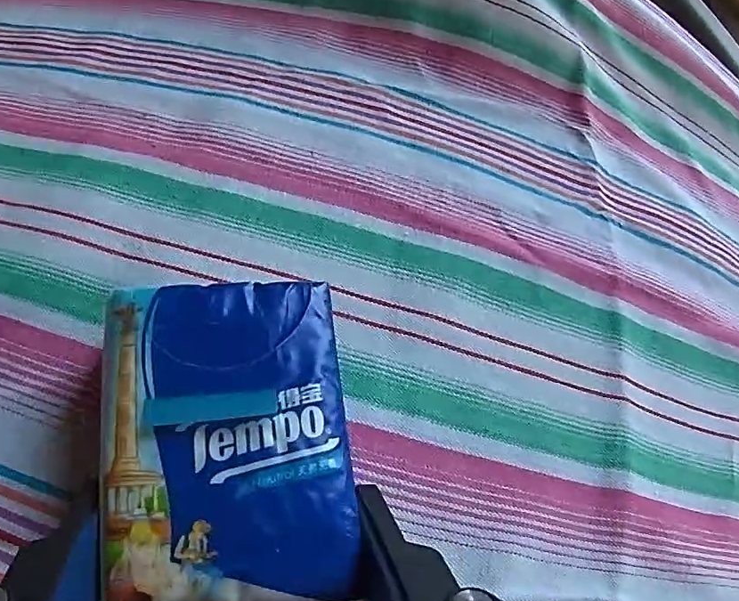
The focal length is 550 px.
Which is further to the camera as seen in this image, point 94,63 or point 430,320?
point 94,63

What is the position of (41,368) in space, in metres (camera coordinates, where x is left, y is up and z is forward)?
(0.084, -0.017, 0.122)

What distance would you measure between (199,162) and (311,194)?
0.038 metres

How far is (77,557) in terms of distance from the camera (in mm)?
78

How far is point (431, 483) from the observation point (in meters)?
0.137

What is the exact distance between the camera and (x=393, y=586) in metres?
0.084

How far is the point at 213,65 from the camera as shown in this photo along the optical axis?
20.1 centimetres

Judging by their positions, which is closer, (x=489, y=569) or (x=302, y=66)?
(x=489, y=569)

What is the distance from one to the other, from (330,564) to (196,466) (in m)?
0.032

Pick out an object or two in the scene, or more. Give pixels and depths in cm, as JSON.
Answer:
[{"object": "striped tablecloth", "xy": [500, 174], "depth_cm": 20.6}, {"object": "blue Tempo tissue pack", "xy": [242, 441], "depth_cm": 10.1}]

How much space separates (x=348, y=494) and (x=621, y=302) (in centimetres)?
13.6

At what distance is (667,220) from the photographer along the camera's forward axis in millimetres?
223

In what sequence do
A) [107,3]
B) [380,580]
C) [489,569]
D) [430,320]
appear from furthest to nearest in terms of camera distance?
[107,3] → [430,320] → [489,569] → [380,580]

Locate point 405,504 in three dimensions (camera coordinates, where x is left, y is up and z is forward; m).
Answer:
(-0.011, -0.051, 0.132)

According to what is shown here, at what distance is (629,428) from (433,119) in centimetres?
13.5

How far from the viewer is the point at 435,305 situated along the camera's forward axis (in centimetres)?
16.6

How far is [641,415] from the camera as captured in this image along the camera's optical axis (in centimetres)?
16.7

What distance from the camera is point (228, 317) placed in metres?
0.113
